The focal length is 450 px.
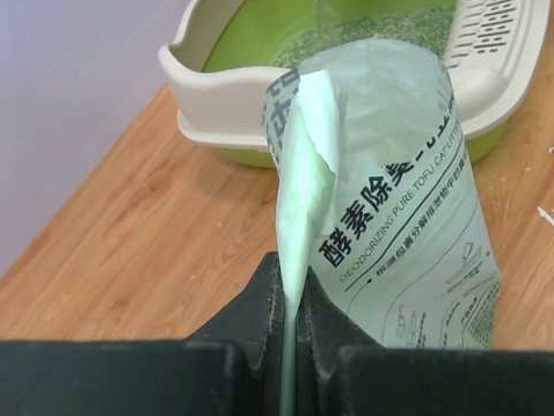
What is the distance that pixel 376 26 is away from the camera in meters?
0.56

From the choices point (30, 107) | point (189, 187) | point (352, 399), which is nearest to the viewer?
point (352, 399)

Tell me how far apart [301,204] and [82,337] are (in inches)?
18.90

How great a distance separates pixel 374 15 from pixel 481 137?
0.28 m

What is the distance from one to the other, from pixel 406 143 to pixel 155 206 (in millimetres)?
454

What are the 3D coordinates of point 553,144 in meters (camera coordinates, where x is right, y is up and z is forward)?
(0.240, 0.055, 0.383)

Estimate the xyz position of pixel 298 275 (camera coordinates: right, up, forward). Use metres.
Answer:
(0.005, -0.017, 0.114)

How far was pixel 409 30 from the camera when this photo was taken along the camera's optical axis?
523 millimetres

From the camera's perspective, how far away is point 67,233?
2.099 feet

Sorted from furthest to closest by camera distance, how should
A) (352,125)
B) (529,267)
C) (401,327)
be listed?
(529,267) → (401,327) → (352,125)

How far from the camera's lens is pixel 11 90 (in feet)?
1.93

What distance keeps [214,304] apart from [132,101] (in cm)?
39.7

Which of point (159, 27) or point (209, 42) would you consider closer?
point (209, 42)

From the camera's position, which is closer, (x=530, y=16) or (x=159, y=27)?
(x=530, y=16)

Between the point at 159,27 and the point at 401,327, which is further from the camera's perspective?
the point at 159,27

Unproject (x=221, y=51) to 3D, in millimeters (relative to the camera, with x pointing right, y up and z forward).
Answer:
(-67, 192, 560)

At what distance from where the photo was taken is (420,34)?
51.1cm

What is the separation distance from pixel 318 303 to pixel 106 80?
25.89 inches

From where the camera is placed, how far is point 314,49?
0.59m

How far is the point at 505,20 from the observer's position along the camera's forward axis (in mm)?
358

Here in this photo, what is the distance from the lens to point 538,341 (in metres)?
0.31

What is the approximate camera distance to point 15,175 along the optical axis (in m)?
0.63

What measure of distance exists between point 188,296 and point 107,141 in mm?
338
